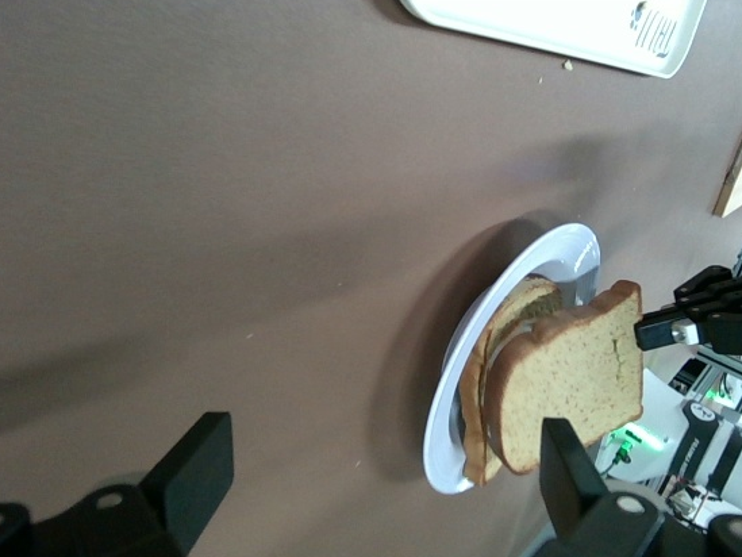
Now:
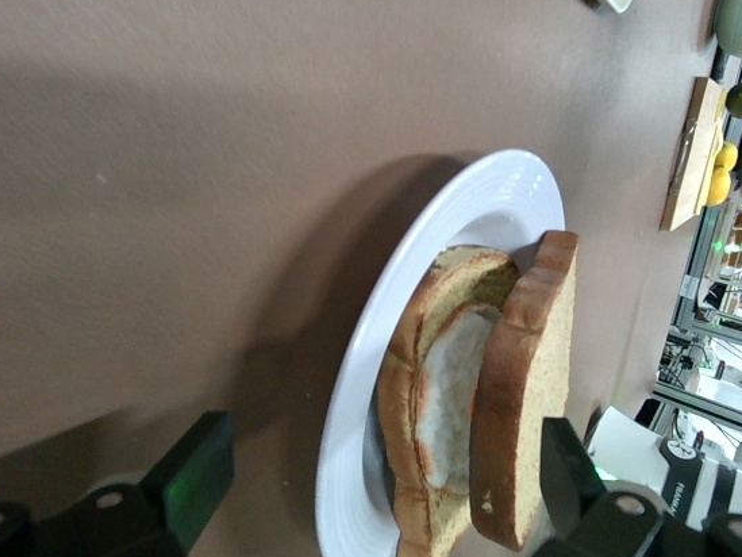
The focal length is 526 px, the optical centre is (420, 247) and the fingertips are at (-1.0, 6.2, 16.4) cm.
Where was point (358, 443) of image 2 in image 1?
[448, 406]
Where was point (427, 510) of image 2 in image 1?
[485, 446]
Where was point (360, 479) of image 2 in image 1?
[447, 426]
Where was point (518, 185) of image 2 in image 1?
[568, 244]
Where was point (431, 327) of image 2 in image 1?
[496, 336]
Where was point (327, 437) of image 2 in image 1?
[434, 402]
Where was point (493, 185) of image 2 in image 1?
[551, 247]
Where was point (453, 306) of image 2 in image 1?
[512, 321]
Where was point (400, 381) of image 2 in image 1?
[474, 369]
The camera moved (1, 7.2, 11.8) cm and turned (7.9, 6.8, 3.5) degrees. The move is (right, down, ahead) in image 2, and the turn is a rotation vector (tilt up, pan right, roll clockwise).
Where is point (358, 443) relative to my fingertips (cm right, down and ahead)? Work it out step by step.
In image 1: (448, 406)
Lens distortion: small
Without the rotation = (448, 406) rotated by (-7.9, -6.8, -3.5) degrees = (398, 489)
Parallax in y = 489 − 443 = 46 px
Pixels from centre = 489 − 247 = 242 px
Depth = (focal length × move down − pixels from centre × move ahead) ÷ parallax = (526 × 7.2 − 242 × 11.8) ÷ 46 = (3787.2 − 2855.6) ÷ 46 = 931.6 ÷ 46 = 20.3 cm
Right of the camera = (x − centre x) × depth ÷ focal length = (358 − 420) × 20.3 ÷ 526 = -2.4 cm
Down from the camera = (y − centre y) × depth ÷ focal length = (443 − 247) × 20.3 ÷ 526 = 7.6 cm
From the fingertips = (right, down, depth) − fingertips = (-2.4, 7.6, 20.3) − (-1.0, 6.2, 16.4) = (-1.4, 1.4, 3.9) cm
Would the fingertips close on that exact spot? no
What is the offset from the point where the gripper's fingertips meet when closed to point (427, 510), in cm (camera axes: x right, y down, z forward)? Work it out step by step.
In image 1: (485, 446)
Lens distortion: small, but the point shifts too little to triangulate reliably
Depth by eye ≈ 23.2 cm
Right of the camera = (x − centre x) × depth ÷ focal length = (427 − 420) × 23.2 ÷ 526 = 0.3 cm
Down from the camera = (y − centre y) × depth ÷ focal length = (510 − 247) × 23.2 ÷ 526 = 11.6 cm
From the fingertips = (right, down, depth) − fingertips = (0.3, 11.6, 23.2) − (-1.0, 6.2, 16.4) = (1.3, 5.4, 6.8) cm
Would the fingertips close on that exact spot? no
